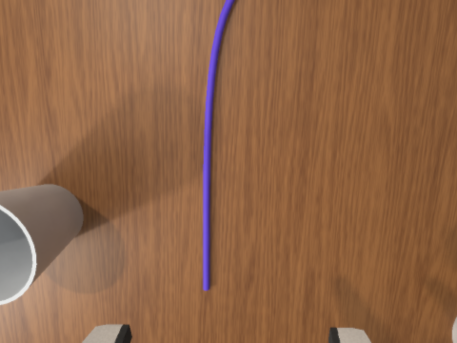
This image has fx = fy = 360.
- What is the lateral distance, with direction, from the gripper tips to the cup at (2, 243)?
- 0.237 meters left
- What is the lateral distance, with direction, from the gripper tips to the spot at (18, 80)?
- 0.225 meters left
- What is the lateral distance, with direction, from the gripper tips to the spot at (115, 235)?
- 0.142 meters left
